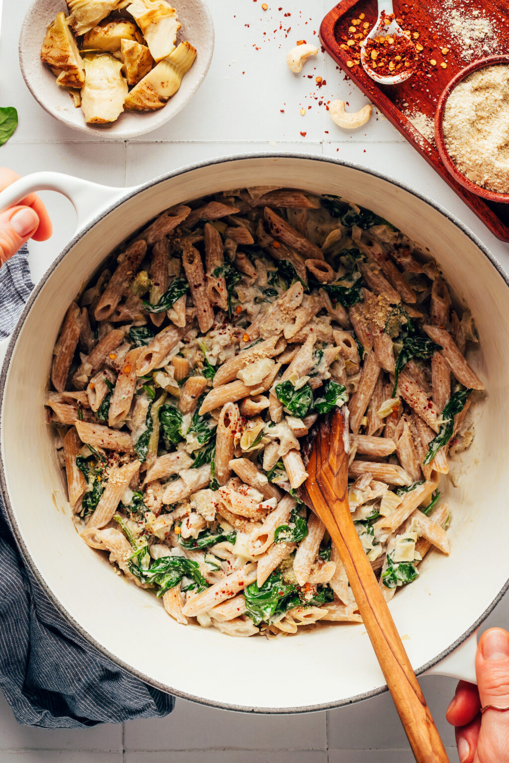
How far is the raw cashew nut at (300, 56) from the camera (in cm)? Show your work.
Opposite edges: (315, 46), (291, 71)
Real span ≈ 2.3 cm
Span in pixels = √((315 − 291)² + (71 − 46)²) = 35 px
Focal length ≈ 1330 px
Distance from the camera = focal length × real span / span in pixels = 1330 × 2.3 / 35 = 87.4 cm
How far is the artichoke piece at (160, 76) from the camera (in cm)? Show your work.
Opposite edges: (130, 110), (193, 46)
Real span ≈ 5.8 cm
Span in pixels = √((193 − 130)² + (110 − 46)²) = 90 px
Distance from the camera = focal length × real span / span in pixels = 1330 × 5.8 / 90 = 85.7 cm
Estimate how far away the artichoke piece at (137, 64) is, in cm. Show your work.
Opposite edges: (126, 38), (132, 85)
Real span ≈ 3.1 cm
Span in pixels = √((132 − 126)² + (85 − 38)²) = 47 px
Distance from the camera = focal length × real span / span in pixels = 1330 × 3.1 / 47 = 87.7 cm
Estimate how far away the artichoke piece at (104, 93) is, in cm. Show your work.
Opposite edges: (104, 54), (104, 123)
Real span ≈ 4.5 cm
Span in pixels = 123 − 54 = 69 px
Distance from the camera = focal length × real span / span in pixels = 1330 × 4.5 / 69 = 86.7 cm
